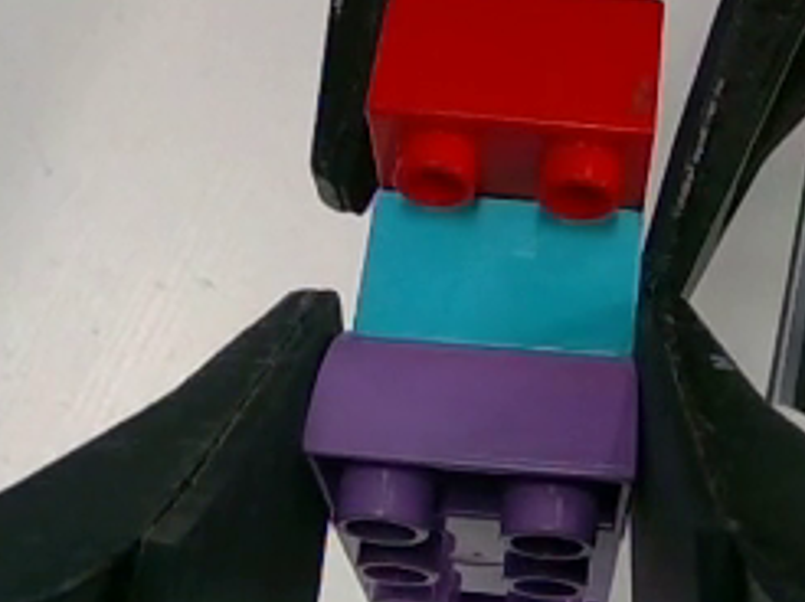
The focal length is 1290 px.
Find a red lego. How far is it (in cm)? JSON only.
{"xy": [515, 93], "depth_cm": 13.7}
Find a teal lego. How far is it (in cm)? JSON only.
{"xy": [495, 273], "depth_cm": 14.0}
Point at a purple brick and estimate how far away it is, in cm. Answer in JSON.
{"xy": [472, 462], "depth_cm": 11.7}
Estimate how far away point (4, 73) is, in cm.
45.9
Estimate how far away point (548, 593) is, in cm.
14.1
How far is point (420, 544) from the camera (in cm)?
13.3
